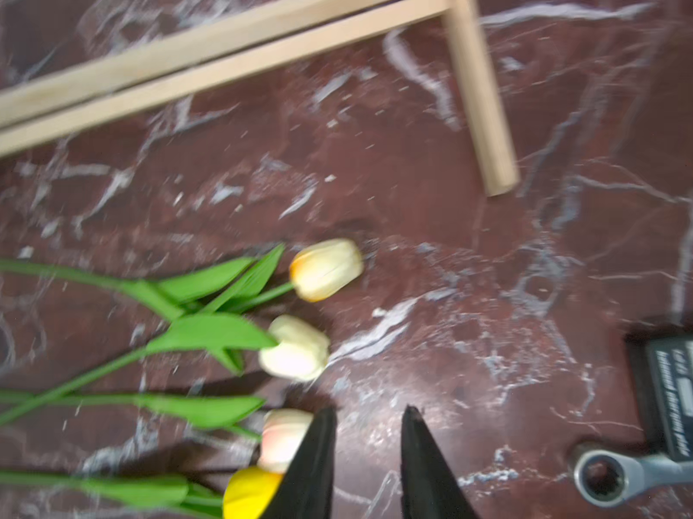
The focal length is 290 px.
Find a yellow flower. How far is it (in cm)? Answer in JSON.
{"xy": [328, 264], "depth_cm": 18.4}
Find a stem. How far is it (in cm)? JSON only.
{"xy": [39, 401], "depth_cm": 23.7}
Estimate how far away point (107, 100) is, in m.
0.22
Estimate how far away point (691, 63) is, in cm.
20.2
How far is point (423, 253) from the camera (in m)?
0.21
